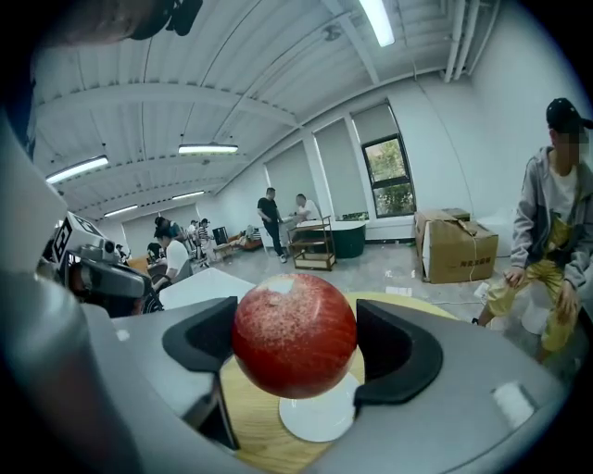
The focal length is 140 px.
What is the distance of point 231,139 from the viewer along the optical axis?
270.5 centimetres

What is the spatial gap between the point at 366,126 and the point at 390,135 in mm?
491

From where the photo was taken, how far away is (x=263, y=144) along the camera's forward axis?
333.3 centimetres

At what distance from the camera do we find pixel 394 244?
2.205 metres

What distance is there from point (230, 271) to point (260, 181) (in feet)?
9.083

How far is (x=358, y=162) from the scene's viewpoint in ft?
7.901

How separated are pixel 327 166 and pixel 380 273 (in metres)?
2.363

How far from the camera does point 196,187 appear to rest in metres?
4.400

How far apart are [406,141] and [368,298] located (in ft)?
8.783

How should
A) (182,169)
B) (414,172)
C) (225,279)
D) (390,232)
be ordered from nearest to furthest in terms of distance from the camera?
(225,279) → (414,172) → (390,232) → (182,169)

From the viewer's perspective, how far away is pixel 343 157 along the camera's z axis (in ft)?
8.479

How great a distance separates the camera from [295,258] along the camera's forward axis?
250.4 centimetres

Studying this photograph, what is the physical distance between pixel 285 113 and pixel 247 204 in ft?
10.941

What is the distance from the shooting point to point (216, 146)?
7.379ft

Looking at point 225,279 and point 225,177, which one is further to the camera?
point 225,177

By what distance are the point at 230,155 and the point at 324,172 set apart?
2607 millimetres

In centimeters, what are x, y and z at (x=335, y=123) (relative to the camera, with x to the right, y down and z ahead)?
(82.0, -223.9, 240.6)

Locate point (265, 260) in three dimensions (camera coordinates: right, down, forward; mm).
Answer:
(-750, 703, 3341)

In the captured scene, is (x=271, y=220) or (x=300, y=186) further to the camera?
(x=300, y=186)

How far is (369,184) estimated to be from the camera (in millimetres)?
2407

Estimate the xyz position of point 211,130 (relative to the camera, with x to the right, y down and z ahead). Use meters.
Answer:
(-1.642, -1.988, 2.122)

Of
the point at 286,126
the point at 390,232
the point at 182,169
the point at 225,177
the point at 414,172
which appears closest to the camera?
the point at 414,172
